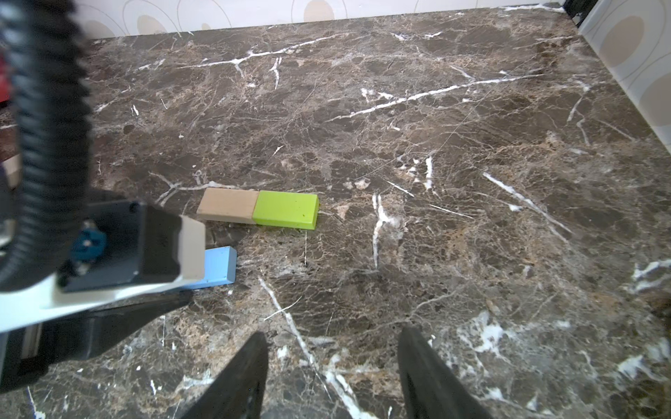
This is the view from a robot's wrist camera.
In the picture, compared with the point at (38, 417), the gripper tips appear higher.
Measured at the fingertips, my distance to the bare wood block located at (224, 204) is 18.6 centimeters.
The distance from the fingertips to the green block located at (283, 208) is 14.9 centimeters.
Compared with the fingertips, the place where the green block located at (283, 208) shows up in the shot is higher.
